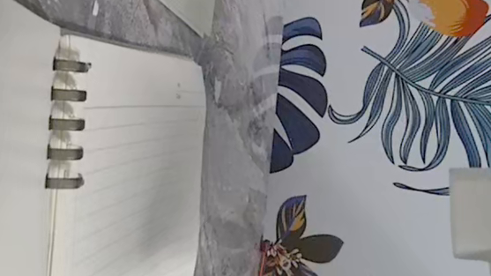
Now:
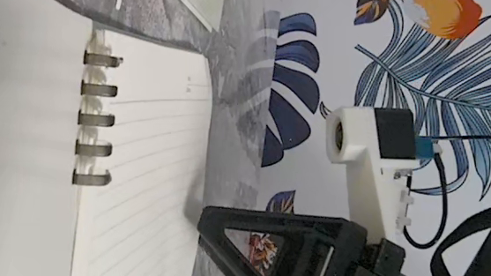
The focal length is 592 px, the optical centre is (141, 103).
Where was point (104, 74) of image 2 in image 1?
[73, 79]
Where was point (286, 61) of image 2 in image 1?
[292, 66]
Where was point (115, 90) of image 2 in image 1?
[84, 95]
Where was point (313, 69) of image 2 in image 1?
[320, 72]
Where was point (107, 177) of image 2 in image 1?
[79, 180]
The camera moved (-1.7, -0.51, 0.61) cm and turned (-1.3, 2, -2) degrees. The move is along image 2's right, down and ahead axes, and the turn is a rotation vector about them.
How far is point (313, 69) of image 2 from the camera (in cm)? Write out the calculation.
Same point in image 1: (320, 72)
Lens distortion: small
Without the rotation = (320, 72) rotated by (1.3, -2, 2) degrees = (299, 65)
Parallax in x = 299 - 313 = -14 px
Pixels from centre = 299 - 141 = 158 px
Depth = (focal length * move right - pixels from centre * move ahead) / parallax = (592 * (-1.7) - 158 * 0.61) / (-14) = (-1006.4 - 96.38) / (-14) = -1102.78 / (-14) = 78.8 cm
